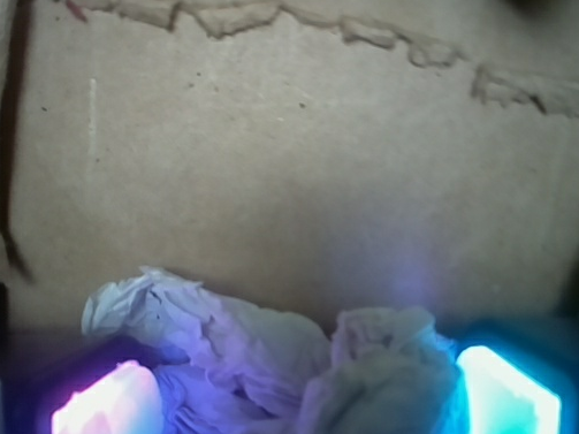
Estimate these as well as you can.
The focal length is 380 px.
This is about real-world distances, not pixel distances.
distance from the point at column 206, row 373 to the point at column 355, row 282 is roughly 0.03 meters
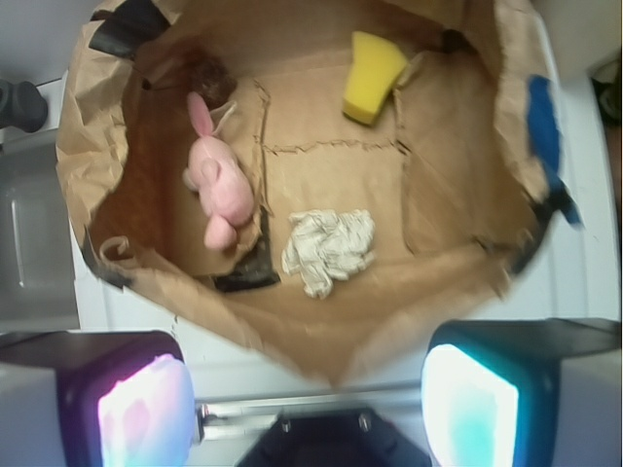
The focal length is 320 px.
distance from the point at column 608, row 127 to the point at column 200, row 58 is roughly 0.34 meters
